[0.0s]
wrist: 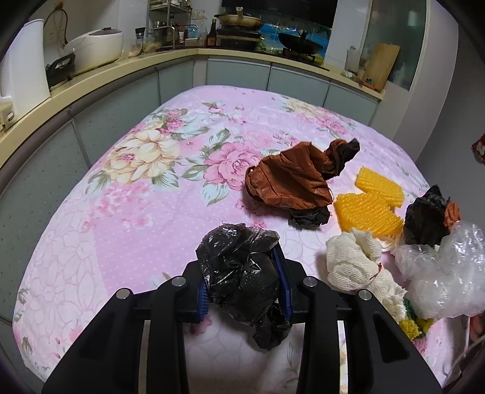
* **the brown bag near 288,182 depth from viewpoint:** 157 mm
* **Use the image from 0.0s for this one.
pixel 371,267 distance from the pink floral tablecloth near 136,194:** 219 mm
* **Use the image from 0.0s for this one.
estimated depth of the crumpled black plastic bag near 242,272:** 81 mm
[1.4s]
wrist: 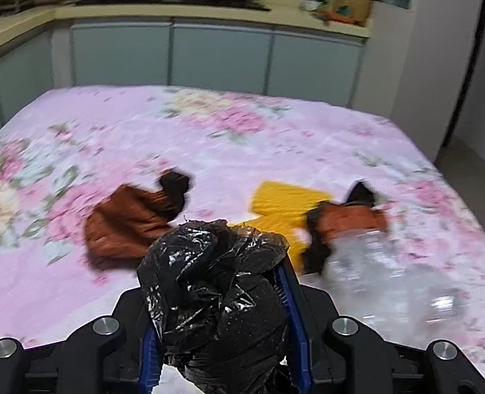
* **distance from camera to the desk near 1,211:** 282 mm
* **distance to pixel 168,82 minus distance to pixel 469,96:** -923 mm
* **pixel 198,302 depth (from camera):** 85 mm
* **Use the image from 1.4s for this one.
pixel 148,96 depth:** 512 mm
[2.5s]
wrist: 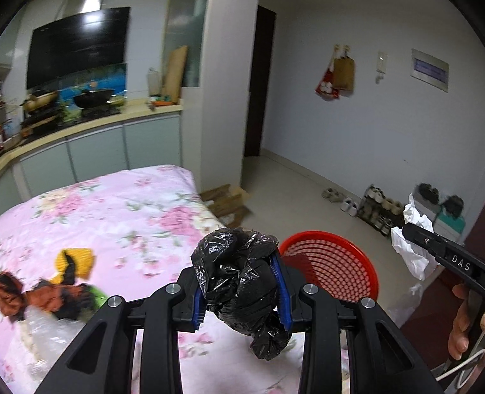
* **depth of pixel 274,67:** 2004 mm
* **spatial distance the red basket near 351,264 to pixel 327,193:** 1584 mm
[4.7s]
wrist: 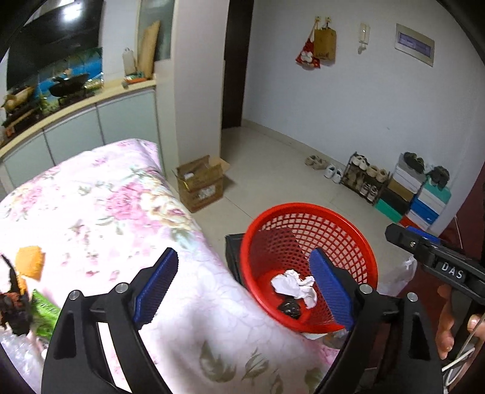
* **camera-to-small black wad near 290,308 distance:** 298 mm
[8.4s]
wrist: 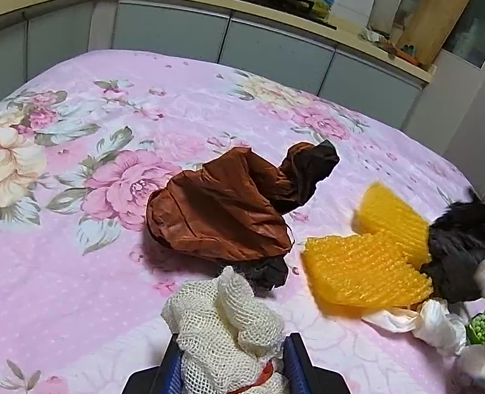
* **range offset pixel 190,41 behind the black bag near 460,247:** 834 mm
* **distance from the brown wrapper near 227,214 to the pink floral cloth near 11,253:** 123 mm
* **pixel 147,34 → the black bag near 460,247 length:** 1087 mm
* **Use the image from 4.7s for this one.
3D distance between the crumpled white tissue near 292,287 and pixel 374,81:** 1764 mm
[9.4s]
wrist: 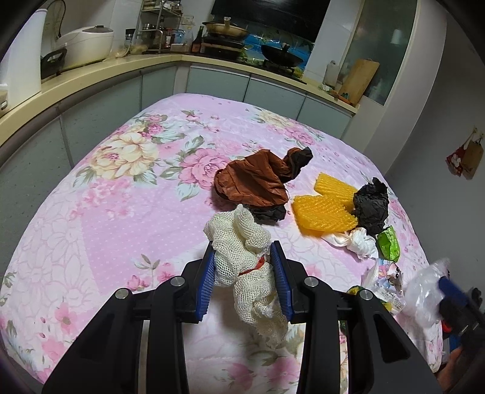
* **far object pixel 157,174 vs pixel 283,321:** pixel 157,174
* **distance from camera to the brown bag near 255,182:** 188 mm
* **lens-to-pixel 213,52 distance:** 1000 mm
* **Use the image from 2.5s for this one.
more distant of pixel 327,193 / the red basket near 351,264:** pixel 327,193
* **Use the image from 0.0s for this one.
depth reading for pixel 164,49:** 789 mm
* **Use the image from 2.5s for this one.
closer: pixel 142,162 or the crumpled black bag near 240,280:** the crumpled black bag near 240,280
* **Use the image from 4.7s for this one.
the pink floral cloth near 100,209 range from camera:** 222 mm
